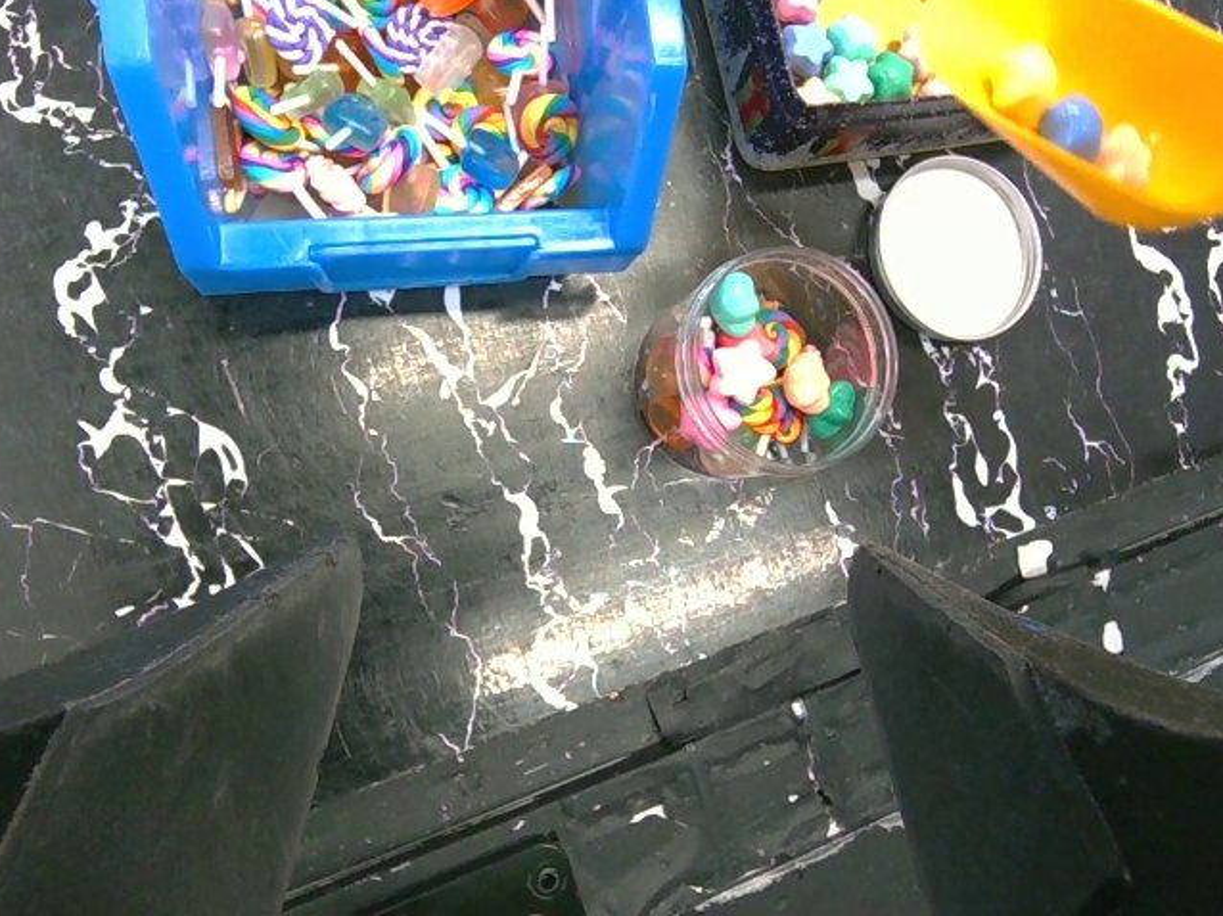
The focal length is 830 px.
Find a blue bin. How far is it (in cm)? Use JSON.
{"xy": [620, 33], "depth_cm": 25.6}
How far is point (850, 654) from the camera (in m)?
0.368
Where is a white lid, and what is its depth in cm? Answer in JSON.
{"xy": [953, 227], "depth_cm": 38.3}
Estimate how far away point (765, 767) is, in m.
0.351
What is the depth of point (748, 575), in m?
0.351
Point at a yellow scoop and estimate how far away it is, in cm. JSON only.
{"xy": [1179, 81], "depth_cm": 26.6}
